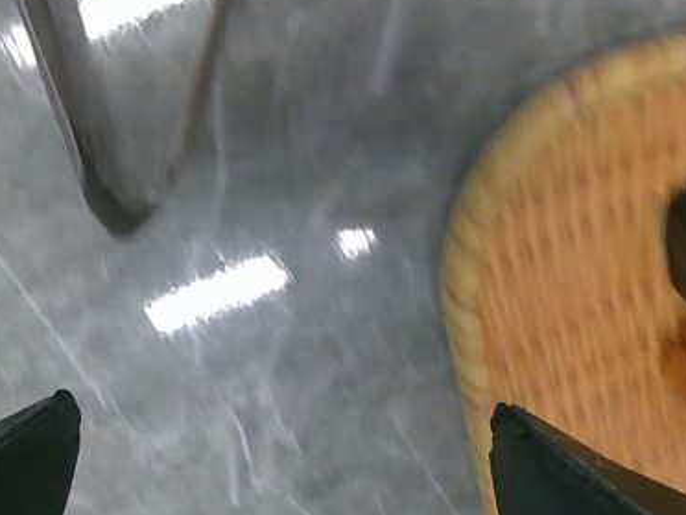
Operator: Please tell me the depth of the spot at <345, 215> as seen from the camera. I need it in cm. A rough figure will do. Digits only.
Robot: 22
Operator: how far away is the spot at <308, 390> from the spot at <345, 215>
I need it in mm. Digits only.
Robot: 62
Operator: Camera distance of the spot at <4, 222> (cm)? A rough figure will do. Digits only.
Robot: 21
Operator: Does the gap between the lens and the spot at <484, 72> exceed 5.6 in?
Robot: yes
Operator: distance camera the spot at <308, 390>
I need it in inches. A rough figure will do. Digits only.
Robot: 9
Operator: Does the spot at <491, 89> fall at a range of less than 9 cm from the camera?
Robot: no
